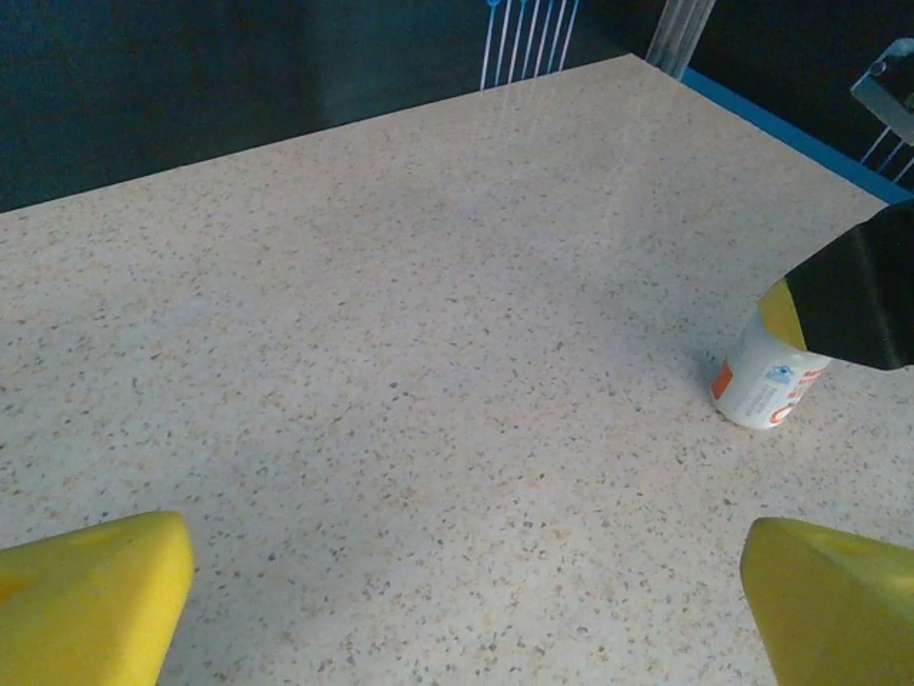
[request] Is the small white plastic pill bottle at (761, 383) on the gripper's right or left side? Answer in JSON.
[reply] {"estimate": "right"}
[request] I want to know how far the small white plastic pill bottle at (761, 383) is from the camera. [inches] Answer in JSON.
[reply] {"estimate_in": 12.0}
